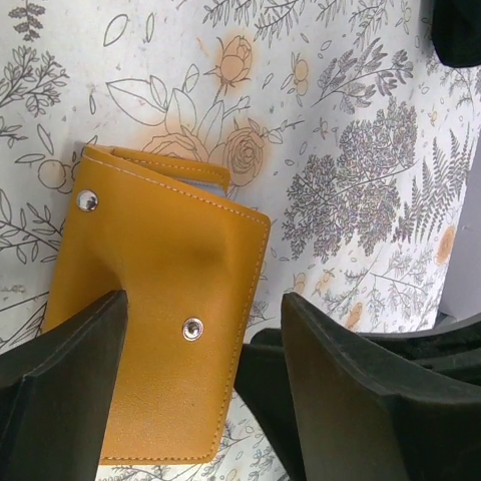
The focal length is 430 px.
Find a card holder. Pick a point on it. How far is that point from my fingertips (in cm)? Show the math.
Where the fingertips would meet: at (203, 299), depth ≈ 14.9 cm
Card holder: at (164, 241), depth ≈ 14.8 cm
Ahead = object depth - fingertip depth = 14.8 - 14.9 = -0.1 cm
Right of the fingertips ≈ -1.3 cm
Down from the fingertips ≈ -2.0 cm
Straight-line distance = √(ahead² + right² + down²) = √((-0.1)² + (-1.3)² + (-2.0)²) = 2.4 cm
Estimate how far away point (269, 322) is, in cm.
24.5
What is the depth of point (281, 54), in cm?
19.0
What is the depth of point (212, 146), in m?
0.178
